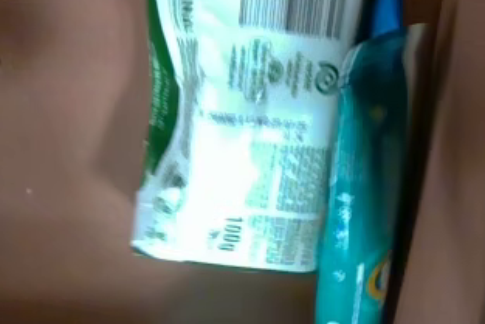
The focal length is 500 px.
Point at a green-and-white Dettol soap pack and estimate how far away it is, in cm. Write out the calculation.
Location: (253, 11)
Edge pixels: (152, 97), (333, 122)
Apparent size = √((333 − 152)² + (122 − 97)²) = 183 px
Actual size ≈ 4.8 cm
Depth = focal length × actual size ÷ apparent size = 500 × 4.8 ÷ 183 = 13.1 cm
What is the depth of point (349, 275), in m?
0.148
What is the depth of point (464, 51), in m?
0.126
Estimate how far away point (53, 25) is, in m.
0.150
